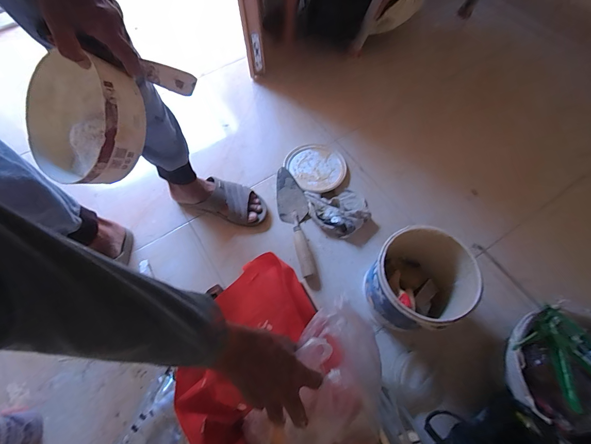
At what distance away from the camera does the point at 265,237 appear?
2.573ft

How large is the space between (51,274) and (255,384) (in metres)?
0.249

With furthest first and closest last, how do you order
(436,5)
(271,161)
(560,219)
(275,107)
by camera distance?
(436,5), (560,219), (275,107), (271,161)

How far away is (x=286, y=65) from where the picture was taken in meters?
1.120

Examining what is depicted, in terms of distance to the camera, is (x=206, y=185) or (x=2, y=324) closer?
(x=2, y=324)

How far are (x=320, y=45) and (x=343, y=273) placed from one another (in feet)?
2.723

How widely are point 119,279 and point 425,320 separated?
18.09 inches

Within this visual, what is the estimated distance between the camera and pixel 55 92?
0.440 metres

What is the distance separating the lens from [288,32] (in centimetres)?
107.8

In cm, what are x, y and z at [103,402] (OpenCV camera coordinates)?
(-40.0, 37.7, 61.2)

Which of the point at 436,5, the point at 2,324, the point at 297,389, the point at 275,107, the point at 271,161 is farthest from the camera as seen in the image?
the point at 436,5

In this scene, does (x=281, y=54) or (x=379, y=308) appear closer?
(x=379, y=308)

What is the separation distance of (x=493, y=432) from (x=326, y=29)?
118.7 centimetres

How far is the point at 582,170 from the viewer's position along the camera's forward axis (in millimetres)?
1123

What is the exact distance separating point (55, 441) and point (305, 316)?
56.2 cm

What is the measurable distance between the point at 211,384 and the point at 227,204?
1.388ft

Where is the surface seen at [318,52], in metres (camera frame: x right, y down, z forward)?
(0.083, -0.611, 1.059)

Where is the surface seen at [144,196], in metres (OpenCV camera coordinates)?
(-0.433, -0.073, 0.837)

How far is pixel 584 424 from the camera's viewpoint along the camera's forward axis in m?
0.454

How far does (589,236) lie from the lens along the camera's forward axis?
1107mm

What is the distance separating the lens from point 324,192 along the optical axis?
823 millimetres

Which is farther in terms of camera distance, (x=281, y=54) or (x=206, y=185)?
(x=281, y=54)

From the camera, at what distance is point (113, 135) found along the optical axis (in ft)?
1.255
